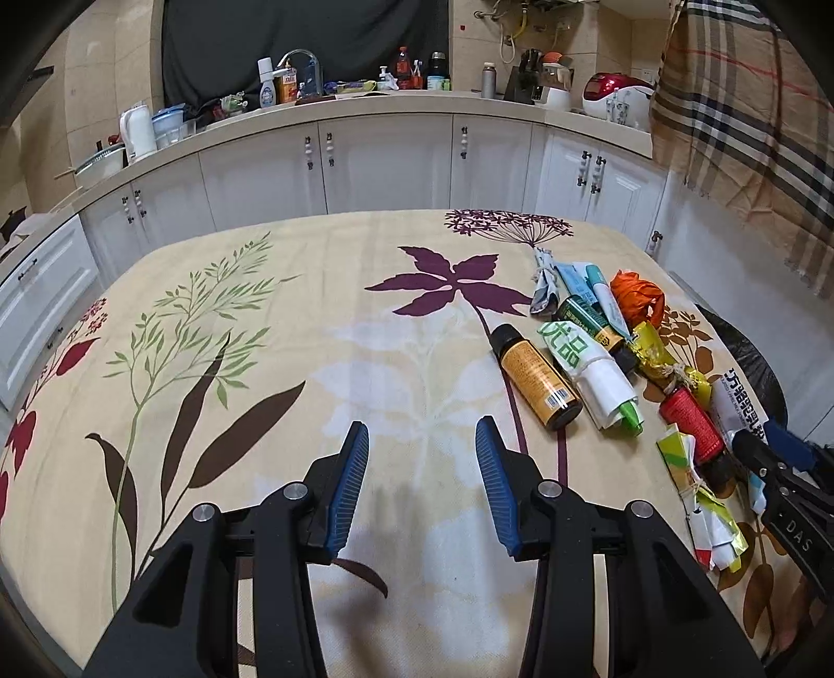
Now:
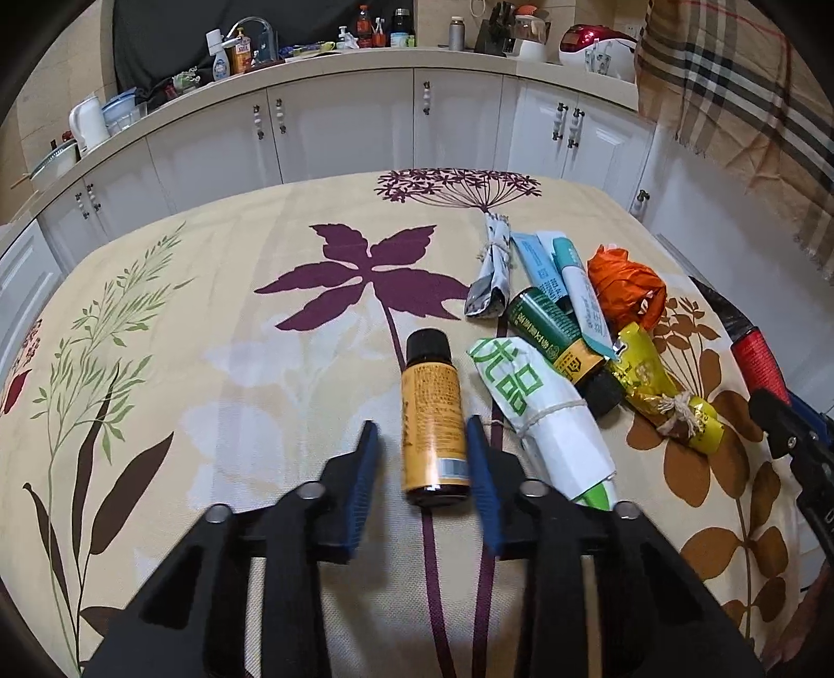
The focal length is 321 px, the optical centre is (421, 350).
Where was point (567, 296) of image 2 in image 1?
[597, 302]
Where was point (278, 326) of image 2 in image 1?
[395, 312]
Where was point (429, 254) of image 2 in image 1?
[497, 274]
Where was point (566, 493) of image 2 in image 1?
[609, 407]
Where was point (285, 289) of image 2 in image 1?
[392, 289]
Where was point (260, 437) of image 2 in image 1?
[391, 383]
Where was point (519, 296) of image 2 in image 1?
[566, 300]
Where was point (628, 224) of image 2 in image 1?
[643, 259]
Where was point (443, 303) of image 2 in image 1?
[513, 305]
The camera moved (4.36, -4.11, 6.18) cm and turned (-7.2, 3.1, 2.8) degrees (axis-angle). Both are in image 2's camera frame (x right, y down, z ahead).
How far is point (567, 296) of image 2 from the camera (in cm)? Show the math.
In image 1: (597, 302)
Lens distortion: too large to triangulate
Estimated depth ≈ 15.4 cm
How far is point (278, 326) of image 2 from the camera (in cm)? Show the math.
In image 1: (395, 312)
Lens distortion: too large to triangulate
Estimated depth ≈ 16.3 cm
